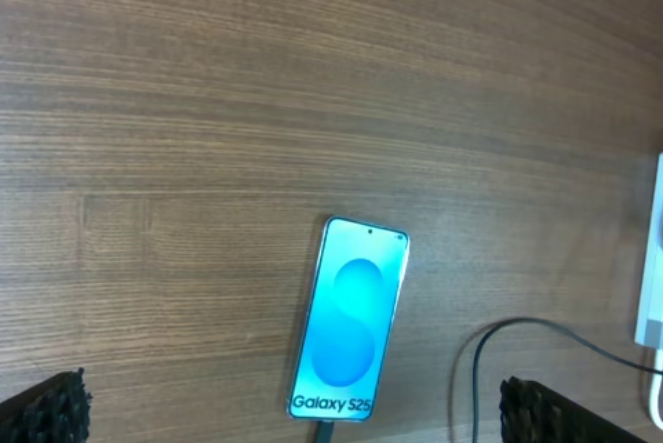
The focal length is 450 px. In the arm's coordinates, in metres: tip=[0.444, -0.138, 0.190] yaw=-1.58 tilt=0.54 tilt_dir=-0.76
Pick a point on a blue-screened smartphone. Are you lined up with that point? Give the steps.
Blue-screened smartphone: pixel (363, 254)
Where the gripper would land: (180, 272)
Offset right in the picture ≈ 0.127 m
Offset up in the picture ≈ 0.008 m
Picture right, in the arm's axes = (cos(yaw), sin(yaw)) = (cos(-1.58), sin(-1.58)) = (-0.009, -1.000)
Picture up, in the arm's axes = (-sin(yaw), cos(yaw)) = (1.000, -0.009)
Move = offset right · picture right + offset up · picture up = 0.127 · (-0.009, -1.000) + 0.008 · (1.000, -0.009) = (0.007, -0.127) m
New position = tip + move = (0.444, -0.138) + (0.007, -0.127) = (0.451, -0.265) m
Distance to move = √(0.007² + (-0.127)²) = 0.127 m
Lined up (within 0.02 m)? 0.127 ≥ 0.02, so no
